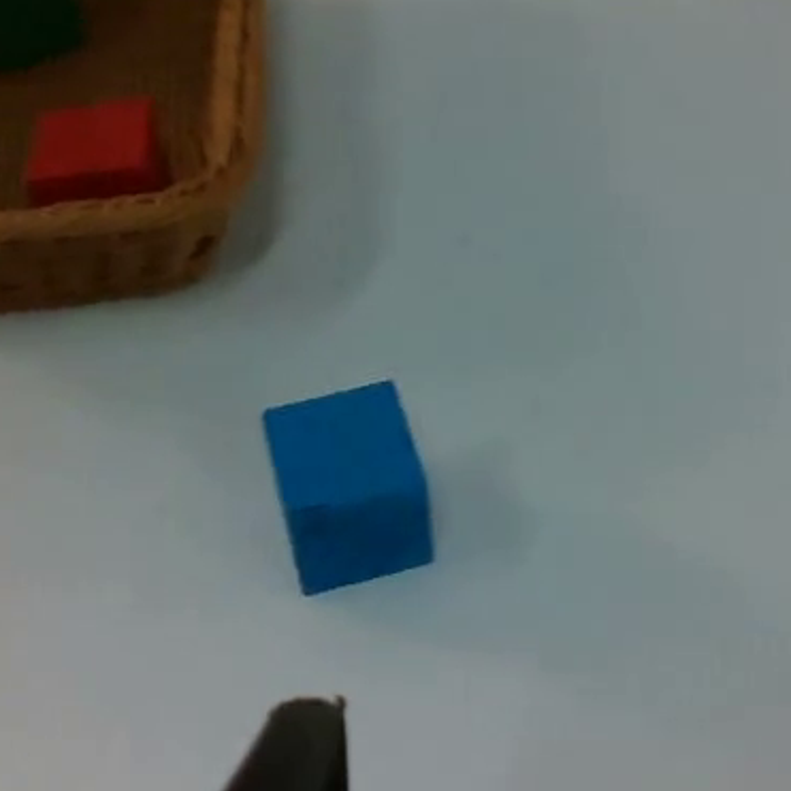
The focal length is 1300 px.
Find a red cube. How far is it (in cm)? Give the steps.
Location: (97, 152)
Endpoints: (28, 161), (159, 142)
Apparent span = sqrt((159 - 28)^2 + (161 - 142)^2) = 132 px
Real span: about 5.3 cm
Depth = focal length * real span / apparent span = 1300 * 5.3 / 132 = 52.2 cm
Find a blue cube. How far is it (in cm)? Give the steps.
Location: (344, 453)
Endpoints: (330, 394), (373, 577)
Apparent span = sqrt((373 - 330)^2 + (577 - 394)^2) = 188 px
Real span: about 6.7 cm
Depth = focal length * real span / apparent span = 1300 * 6.7 / 188 = 46.3 cm
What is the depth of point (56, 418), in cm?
52.8
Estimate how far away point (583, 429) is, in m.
0.504
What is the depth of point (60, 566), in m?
0.480
